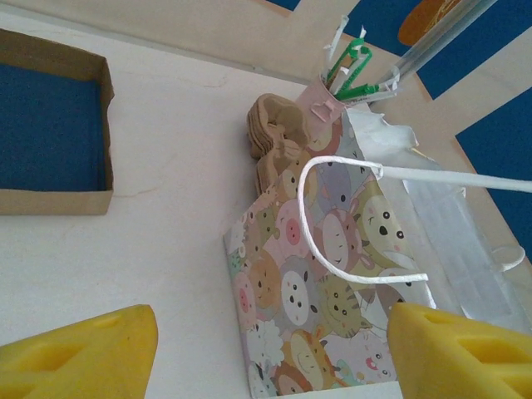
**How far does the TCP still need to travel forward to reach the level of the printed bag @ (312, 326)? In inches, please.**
Roughly 5.6in.

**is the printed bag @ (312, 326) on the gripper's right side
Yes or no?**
yes

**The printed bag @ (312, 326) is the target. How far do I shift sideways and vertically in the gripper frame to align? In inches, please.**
Right by 1.5in; down by 6.1in.

